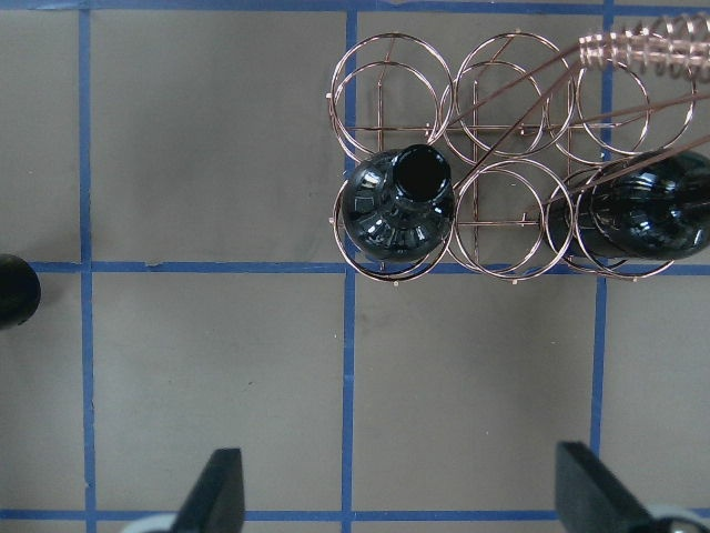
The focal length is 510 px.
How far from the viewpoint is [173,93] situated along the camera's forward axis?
18.45 inches

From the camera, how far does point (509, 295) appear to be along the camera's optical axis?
0.483m

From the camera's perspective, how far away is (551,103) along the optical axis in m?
0.472

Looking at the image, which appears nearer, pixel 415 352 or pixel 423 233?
pixel 423 233

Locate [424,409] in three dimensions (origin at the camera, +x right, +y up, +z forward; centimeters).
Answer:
(6.0, -13.9, 48.8)

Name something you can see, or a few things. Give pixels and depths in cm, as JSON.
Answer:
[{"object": "basket", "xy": [500, 99], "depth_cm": 47.3}]

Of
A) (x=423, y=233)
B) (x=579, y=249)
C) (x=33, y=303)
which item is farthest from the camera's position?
(x=33, y=303)

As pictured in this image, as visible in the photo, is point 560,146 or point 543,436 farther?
point 543,436

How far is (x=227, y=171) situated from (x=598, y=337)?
0.381 m

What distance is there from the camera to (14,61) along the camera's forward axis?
46.5cm

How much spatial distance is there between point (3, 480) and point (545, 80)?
2.086ft

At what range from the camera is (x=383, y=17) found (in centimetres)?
46.8

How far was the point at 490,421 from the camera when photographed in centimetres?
49.0

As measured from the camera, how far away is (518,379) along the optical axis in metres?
0.488

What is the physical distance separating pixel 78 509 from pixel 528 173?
0.534m

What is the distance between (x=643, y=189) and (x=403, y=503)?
0.355 metres

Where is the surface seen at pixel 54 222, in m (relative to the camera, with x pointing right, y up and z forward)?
(-0.284, 0.038, 0.474)

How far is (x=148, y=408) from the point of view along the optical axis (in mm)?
485
